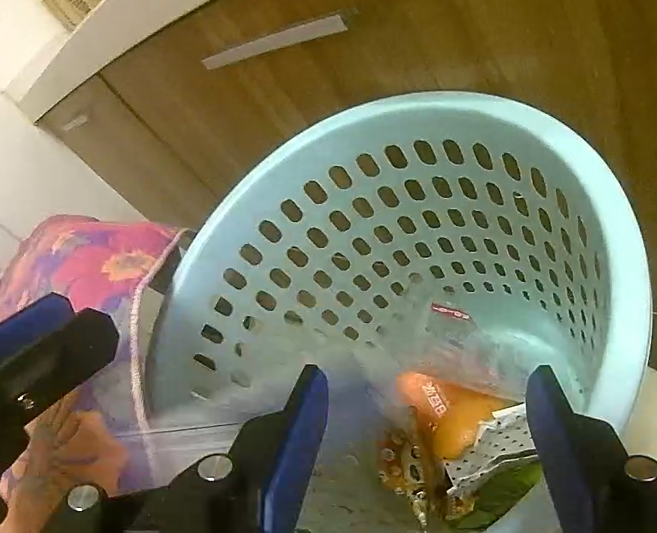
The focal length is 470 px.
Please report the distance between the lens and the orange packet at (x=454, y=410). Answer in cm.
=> About 33.3 cm from the camera.
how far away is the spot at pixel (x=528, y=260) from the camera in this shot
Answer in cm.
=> Depth: 30.2 cm.
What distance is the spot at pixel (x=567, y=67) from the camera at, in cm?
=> Approximately 18.8 cm.
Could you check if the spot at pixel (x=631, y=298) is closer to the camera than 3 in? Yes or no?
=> No
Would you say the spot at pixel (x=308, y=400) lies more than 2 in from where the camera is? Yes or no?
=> Yes
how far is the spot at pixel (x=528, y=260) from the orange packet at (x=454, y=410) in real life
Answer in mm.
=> Best guess: 126 mm.
